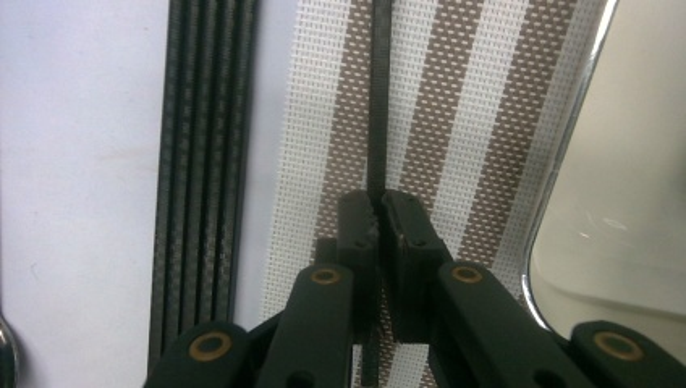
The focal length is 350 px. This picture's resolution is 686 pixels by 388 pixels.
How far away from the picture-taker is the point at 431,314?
0.075 meters

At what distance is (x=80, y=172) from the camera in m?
0.116

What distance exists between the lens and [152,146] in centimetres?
11.1

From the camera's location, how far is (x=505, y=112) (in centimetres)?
9.7

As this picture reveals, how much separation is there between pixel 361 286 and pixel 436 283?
0.016 metres

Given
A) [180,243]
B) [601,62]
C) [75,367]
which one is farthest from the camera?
[75,367]

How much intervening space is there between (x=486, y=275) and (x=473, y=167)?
4.2cm

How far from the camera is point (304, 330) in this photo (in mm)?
56

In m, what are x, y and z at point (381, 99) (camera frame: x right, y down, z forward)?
(0.011, -0.027, 0.099)

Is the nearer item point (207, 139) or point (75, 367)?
point (207, 139)

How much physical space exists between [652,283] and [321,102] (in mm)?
112

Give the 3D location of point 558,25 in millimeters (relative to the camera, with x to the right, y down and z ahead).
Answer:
(56, -44, 91)

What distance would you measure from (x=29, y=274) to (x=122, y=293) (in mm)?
36

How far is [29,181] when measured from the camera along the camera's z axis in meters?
0.119

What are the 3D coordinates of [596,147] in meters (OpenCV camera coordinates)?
(0.069, -0.013, 0.096)

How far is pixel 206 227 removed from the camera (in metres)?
0.114

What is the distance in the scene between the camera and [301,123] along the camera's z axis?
10.4cm

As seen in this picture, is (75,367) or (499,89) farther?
(75,367)

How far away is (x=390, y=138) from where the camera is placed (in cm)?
10.3

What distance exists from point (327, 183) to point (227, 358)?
0.063 meters

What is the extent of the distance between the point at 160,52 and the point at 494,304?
0.109m

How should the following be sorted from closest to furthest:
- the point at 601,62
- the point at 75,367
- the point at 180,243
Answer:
the point at 601,62 → the point at 180,243 → the point at 75,367
